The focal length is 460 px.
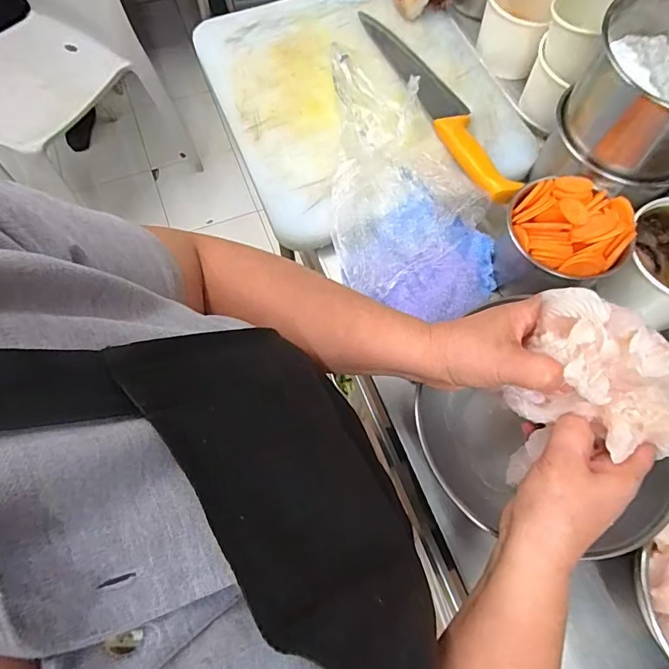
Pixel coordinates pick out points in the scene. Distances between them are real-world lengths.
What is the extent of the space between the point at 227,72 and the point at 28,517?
0.660m

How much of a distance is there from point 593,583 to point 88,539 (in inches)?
17.41

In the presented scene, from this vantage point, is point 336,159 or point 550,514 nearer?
point 550,514

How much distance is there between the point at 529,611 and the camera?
0.872ft

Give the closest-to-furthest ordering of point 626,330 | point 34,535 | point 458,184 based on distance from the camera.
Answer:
point 34,535 < point 626,330 < point 458,184

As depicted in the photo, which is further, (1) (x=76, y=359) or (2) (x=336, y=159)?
(2) (x=336, y=159)

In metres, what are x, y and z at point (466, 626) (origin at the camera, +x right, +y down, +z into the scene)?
(0.083, 0.184, 0.279)

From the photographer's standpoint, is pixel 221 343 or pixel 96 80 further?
pixel 96 80

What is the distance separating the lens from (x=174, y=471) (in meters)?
0.170

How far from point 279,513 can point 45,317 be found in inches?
4.51

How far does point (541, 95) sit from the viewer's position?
1.997 feet

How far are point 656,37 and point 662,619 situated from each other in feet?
1.762

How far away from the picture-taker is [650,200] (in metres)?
0.483

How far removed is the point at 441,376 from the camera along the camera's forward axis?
0.351 meters

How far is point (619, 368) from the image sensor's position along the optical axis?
28.7 centimetres

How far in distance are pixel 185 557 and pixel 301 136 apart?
1.756 ft

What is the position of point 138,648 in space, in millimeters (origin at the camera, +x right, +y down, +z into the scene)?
(-61, 97, 136)

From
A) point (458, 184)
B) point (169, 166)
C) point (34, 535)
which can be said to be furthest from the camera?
point (169, 166)

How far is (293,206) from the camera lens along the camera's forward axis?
0.540 m

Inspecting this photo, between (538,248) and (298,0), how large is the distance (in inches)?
21.18

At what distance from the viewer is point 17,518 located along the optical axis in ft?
0.411

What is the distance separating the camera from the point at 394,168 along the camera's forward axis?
53.9 cm

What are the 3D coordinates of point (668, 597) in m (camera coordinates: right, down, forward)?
(0.263, 0.207, 0.350)
